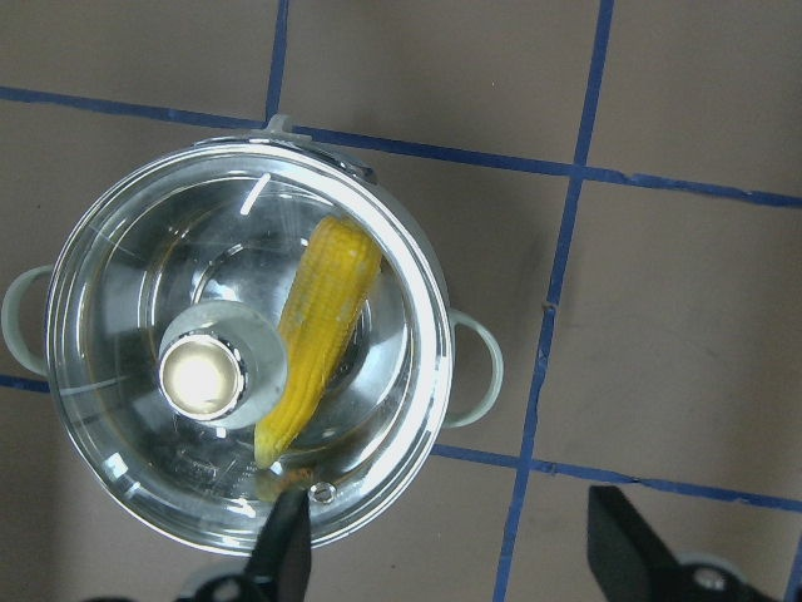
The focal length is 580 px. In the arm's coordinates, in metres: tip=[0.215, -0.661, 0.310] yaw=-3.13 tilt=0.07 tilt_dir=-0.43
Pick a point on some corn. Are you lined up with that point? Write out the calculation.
Corn: pixel (338, 269)
Where the gripper would land: (446, 381)
Offset right in the image ≈ -0.067 m
Offset up in the image ≈ 0.068 m
Image right, in the arm's axes = (cos(yaw), sin(yaw)) = (cos(-3.13), sin(-3.13)) = (-1.000, -0.012)
Image up, in the arm's axes = (-sin(yaw), cos(yaw)) = (0.012, -1.000)
Move = offset right × image right + offset up × image up = -0.067 × (-1.000, -0.012) + 0.068 × (0.012, -1.000) = (0.068, -0.067) m
Target = tip + move = (0.215, -0.661) + (0.068, -0.067) = (0.283, -0.728) m
Distance to move = √(0.068² + (-0.067)²) = 0.095 m
Lined up (within 0.02 m)? 0.095 ≥ 0.02, so no
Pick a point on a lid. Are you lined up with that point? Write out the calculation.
Lid: pixel (173, 276)
Where the gripper would land: (446, 381)
Offset right in the image ≈ -0.196 m
Offset up in the image ≈ 0.064 m
Image right, in the arm's axes = (cos(yaw), sin(yaw)) = (cos(-3.13), sin(-3.13)) = (-1.000, -0.012)
Image up, in the arm's axes = (-sin(yaw), cos(yaw)) = (0.012, -1.000)
Move = offset right × image right + offset up × image up = -0.196 × (-1.000, -0.012) + 0.064 × (0.012, -1.000) = (0.197, -0.062) m
Target = tip + move = (0.215, -0.661) + (0.197, -0.062) = (0.412, -0.723) m
Distance to move = √(0.197² + (-0.062)²) = 0.207 m
Lined up (within 0.02 m)? 0.207 ≥ 0.02, so no
